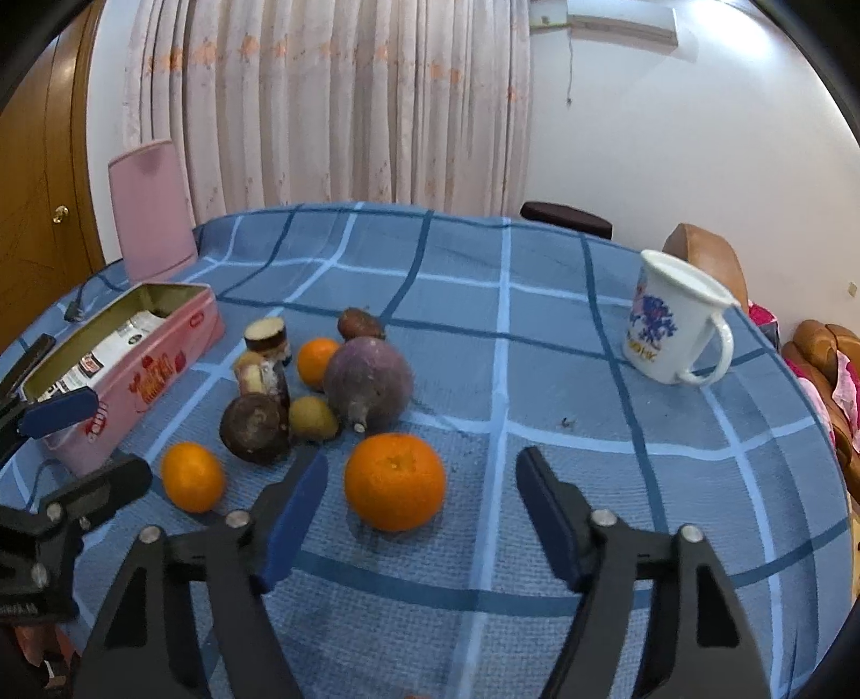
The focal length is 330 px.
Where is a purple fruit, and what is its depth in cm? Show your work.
Position in the image: (368, 377)
Edges: (336, 352), (400, 413)
Apparent size = √((400 − 336)² + (413 − 352)²) = 88 px
Real size ≈ 4.8 cm
Depth = focal length × real size ÷ apparent size = 330 × 4.8 ÷ 88 = 18.0 cm
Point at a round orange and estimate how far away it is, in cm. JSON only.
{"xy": [395, 479], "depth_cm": 12.9}
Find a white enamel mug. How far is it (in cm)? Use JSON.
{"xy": [679, 304], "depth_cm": 19.3}
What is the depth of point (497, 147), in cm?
179.5
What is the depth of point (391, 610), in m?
0.111
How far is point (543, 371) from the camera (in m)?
0.239
